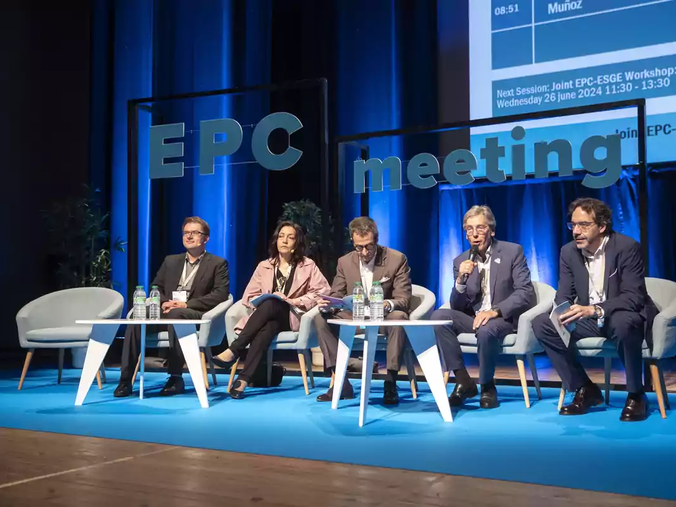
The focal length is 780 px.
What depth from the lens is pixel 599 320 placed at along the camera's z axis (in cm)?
381

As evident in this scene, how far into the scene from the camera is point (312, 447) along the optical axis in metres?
2.94

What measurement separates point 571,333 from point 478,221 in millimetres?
805

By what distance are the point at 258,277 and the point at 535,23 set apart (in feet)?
10.7

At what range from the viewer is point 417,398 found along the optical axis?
4.48 metres

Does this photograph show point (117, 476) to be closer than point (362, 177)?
Yes

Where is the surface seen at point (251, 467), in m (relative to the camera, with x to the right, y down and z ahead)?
(-0.28, 0.70, 2.56)

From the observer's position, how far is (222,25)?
7.81 meters

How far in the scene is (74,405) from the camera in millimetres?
4198

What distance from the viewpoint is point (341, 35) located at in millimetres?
7770

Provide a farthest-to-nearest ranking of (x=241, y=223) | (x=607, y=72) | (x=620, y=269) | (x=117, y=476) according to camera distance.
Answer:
(x=241, y=223)
(x=607, y=72)
(x=620, y=269)
(x=117, y=476)

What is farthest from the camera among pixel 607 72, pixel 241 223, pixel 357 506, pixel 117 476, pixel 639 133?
pixel 241 223

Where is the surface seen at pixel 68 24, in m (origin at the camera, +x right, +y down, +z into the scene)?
(-2.85, -2.42, 8.25)

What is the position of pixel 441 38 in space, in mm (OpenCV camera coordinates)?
(978, -2023, 7299)

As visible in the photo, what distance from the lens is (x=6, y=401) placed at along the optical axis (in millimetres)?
4412

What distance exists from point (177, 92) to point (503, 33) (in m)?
3.28

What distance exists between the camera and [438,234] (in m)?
7.05

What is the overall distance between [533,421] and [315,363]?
3185mm

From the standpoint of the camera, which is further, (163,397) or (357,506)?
(163,397)

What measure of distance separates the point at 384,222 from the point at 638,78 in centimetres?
238

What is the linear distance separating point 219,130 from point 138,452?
3.11 metres

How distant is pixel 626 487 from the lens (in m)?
2.23

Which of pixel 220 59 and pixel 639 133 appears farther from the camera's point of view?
pixel 220 59
